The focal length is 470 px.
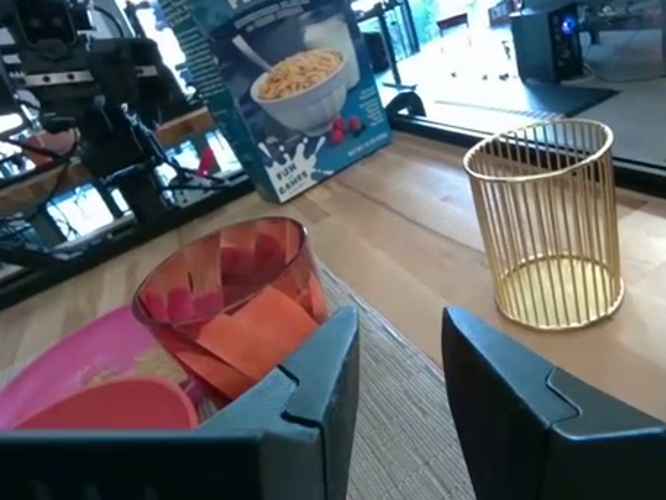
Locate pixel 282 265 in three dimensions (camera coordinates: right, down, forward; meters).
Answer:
(-0.028, 0.009, 0.276)

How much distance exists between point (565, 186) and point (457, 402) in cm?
19.0

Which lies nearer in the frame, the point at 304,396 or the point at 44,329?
the point at 304,396

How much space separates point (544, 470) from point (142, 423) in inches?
9.00

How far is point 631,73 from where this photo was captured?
284.5cm

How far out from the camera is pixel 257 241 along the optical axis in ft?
0.90

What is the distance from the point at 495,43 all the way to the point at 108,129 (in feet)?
12.64

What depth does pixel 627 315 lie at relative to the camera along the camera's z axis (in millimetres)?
267

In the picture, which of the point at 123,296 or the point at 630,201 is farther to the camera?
the point at 123,296

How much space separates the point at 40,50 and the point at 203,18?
0.16 meters

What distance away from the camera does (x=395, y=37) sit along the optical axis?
3.58m

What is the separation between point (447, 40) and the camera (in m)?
3.81

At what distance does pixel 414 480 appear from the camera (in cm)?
22.8

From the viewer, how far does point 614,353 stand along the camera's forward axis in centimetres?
24.8

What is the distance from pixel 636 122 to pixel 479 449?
2.77 meters

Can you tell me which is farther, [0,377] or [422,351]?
[0,377]

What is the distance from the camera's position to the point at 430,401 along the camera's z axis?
0.27 m

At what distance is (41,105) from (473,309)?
0.43 m

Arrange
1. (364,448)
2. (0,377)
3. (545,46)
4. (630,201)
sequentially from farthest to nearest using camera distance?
(545,46) > (0,377) > (630,201) > (364,448)

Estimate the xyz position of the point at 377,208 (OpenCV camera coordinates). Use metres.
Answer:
(0.047, -0.044, 0.509)

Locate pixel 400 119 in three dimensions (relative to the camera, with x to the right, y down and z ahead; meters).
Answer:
(0.100, -0.190, 0.702)

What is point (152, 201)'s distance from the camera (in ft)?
2.16

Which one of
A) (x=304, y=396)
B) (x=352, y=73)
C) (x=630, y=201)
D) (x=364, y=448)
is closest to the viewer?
(x=304, y=396)
